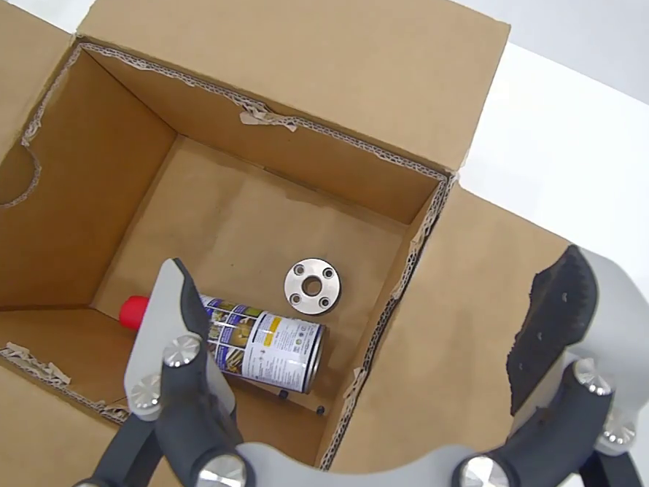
Prompt: Checking: how far is the box at (246,108) from the round metal flange at (311,284)?
Response: 184 millimeters

Prompt: Please work out how wide the round metal flange at (311,284) is.
Response: roughly 57 millimeters

